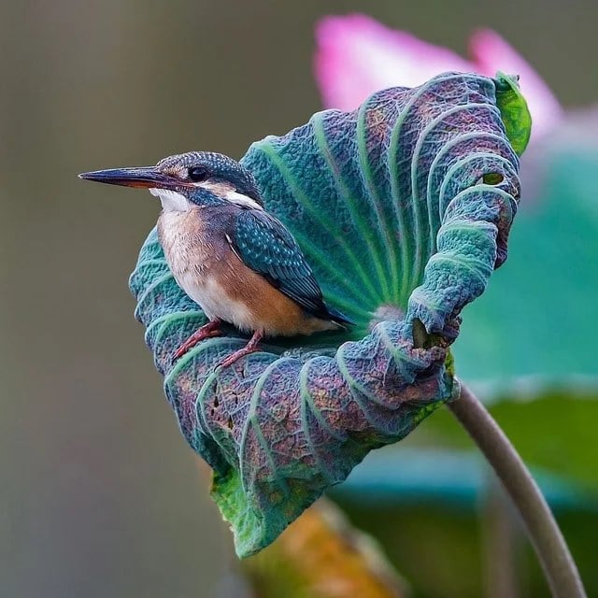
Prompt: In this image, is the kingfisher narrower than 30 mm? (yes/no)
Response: No.

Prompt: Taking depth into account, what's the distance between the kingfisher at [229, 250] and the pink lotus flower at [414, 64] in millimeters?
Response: 199

